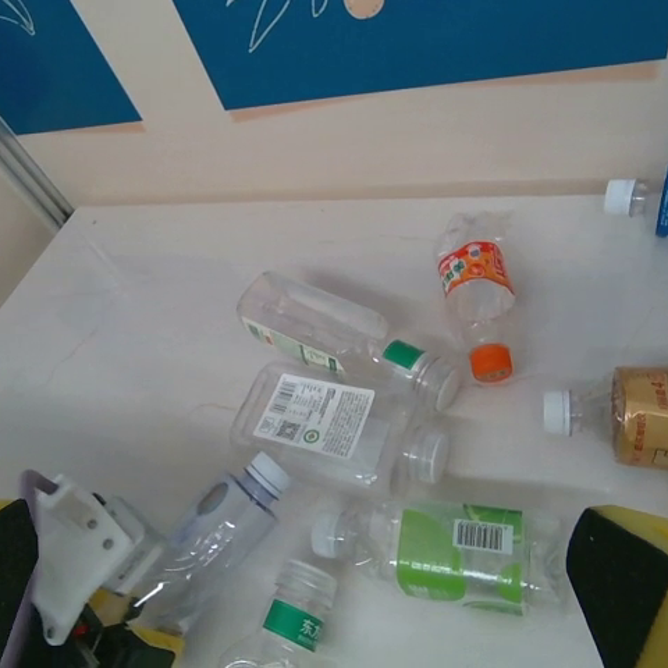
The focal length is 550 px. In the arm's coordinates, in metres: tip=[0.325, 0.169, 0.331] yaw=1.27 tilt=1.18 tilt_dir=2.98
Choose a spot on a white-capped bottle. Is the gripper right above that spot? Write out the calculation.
White-capped bottle: pixel (480, 557)
Going straight down, the gripper lands: below the image
Gap right in the image ≈ 0.026 m
Gap up in the image ≈ 0.069 m
Image right, in the arm's axes = (cos(yaw), sin(yaw)) = (cos(1.27), sin(1.27)) = (0.296, 0.955)
Image up, in the arm's axes = (-sin(yaw), cos(yaw)) = (-0.955, 0.296)
Move = gap right × image right + gap up × image up = 0.026 × (0.296, 0.955) + 0.069 × (-0.955, 0.296) = (-0.058, 0.045) m
Target = tip + move = (0.325, 0.169) + (-0.058, 0.045) = (0.267, 0.214) m
Length of the move = √((-0.058)² + 0.045²) = 0.073 m
Lined up (within 0.02 m)? 0.073 ≥ 0.02, so no
